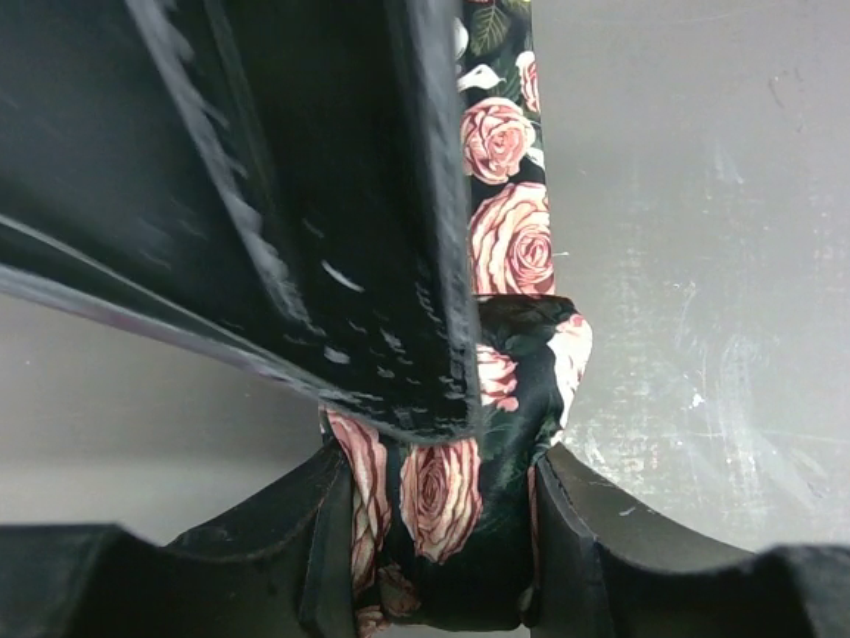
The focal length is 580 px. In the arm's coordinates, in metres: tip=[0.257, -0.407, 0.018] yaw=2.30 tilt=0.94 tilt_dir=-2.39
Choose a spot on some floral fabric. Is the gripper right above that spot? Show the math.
Floral fabric: at (444, 551)
Where the gripper would land: (447, 428)
Error right in the image ~ 0.002 m
Error up in the image ~ -0.019 m
Image right, in the arm's axes = (cos(yaw), sin(yaw)) = (cos(2.30), sin(2.30)) = (-0.666, 0.746)
Image up, in the arm's axes = (-sin(yaw), cos(yaw)) = (-0.746, -0.666)
Move = error right * image right + error up * image up = 0.002 * (-0.666, 0.746) + (-0.019) * (-0.746, -0.666) = (0.013, 0.014) m
New position = tip + move = (0.257, -0.407) + (0.013, 0.014) = (0.270, -0.393) m
Distance to move = sqrt(0.013**2 + 0.014**2) = 0.019 m
Lined up (within 0.02 m)? 0.019 < 0.02, so yes
